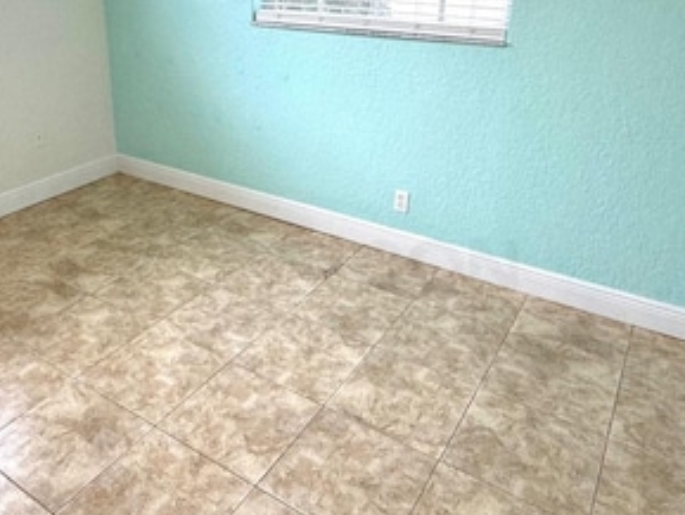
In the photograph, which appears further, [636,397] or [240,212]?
[240,212]

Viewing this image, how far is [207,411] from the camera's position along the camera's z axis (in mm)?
2054

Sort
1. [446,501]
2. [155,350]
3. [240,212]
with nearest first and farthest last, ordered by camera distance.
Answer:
[446,501] < [155,350] < [240,212]

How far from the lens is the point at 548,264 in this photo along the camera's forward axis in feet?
9.10

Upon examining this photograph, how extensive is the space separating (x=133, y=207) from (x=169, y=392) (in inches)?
62.4

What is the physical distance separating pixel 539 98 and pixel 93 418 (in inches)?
79.3

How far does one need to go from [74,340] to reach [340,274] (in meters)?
1.20

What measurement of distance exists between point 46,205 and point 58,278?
881 mm

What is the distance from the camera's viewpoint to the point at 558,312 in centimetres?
275

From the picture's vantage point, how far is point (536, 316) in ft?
8.86

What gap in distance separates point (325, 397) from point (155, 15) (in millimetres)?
2316

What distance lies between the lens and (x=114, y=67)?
3.50m

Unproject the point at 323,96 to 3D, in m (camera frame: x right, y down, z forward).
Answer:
(-0.11, -0.80, 2.93)

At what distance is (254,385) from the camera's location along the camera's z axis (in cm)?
218

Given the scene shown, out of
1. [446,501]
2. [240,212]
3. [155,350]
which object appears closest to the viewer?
[446,501]

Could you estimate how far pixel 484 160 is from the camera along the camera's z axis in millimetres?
2697

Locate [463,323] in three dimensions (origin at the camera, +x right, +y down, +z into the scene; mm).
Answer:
(451, 239, 2619)

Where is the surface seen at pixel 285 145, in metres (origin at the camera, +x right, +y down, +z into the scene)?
(-0.32, -0.60, 3.15)

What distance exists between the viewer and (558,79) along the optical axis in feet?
7.97

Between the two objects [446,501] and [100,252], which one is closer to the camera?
[446,501]

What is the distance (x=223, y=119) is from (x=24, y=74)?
1.13 m

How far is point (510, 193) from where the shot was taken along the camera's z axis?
2.71 meters

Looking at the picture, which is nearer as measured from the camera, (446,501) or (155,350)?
(446,501)
